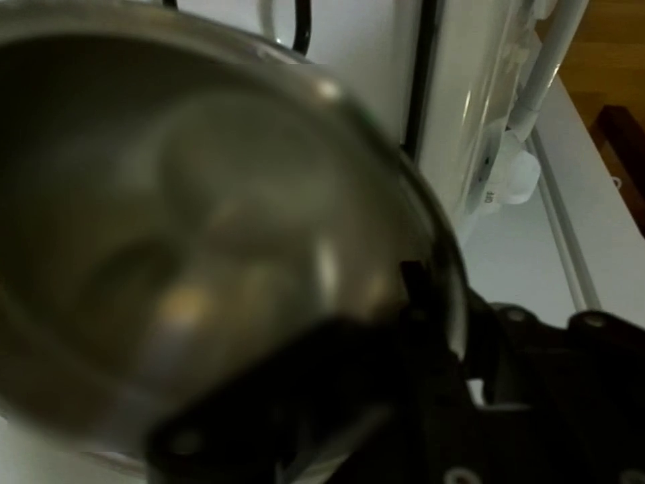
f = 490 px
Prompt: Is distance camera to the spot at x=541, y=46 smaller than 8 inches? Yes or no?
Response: no

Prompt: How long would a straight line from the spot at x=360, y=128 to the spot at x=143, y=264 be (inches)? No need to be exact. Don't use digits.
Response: five inches

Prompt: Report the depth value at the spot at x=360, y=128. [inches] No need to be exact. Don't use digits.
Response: five inches

